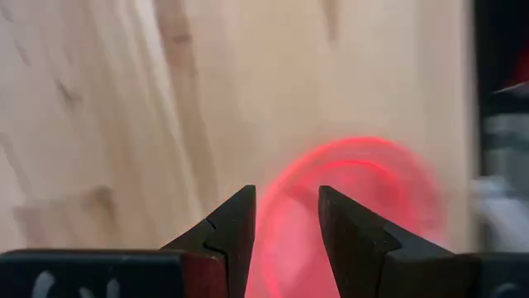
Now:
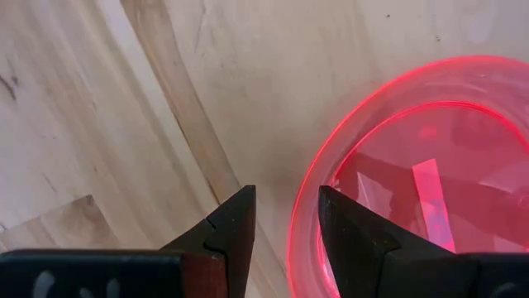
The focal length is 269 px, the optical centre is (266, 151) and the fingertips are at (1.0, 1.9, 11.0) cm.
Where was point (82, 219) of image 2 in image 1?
[96, 205]
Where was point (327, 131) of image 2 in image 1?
[285, 168]
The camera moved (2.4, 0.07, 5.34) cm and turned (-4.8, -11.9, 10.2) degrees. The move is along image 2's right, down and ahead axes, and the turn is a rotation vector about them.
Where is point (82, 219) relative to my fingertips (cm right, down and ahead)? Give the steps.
Match in image 1: (96, 205)
Lens distortion: small
Corrected for the turn = (96, 205) rotated by (4.8, 11.9, -10.2) degrees = (176, 199)
Disparity in x = 176 - 82 = 94 px
Pixels from centre = 176 - 266 = -90 px
Depth = (focal length * move right - pixels from centre * move ahead) / disparity = (269 * 2.4 - (-90) * 5.34) / 94 = (645.6 - (-480.6)) / 94 = 1126.2 / 94 = 12.0 cm
Right of the camera = (x - centre x) * depth / focal length = (82 - 266) * 12.0 / 269 = -8.2 cm
Down from the camera = (y - centre y) * depth / focal length = (219 - 151) * 12.0 / 269 = 3.0 cm
From the fingertips = (right, down, depth) - fingertips = (-8.2, 3.0, 12.0) - (1.0, 1.9, 11.0) = (-9.2, 1.1, 1.0) cm
Is that point where the fingertips would close? no
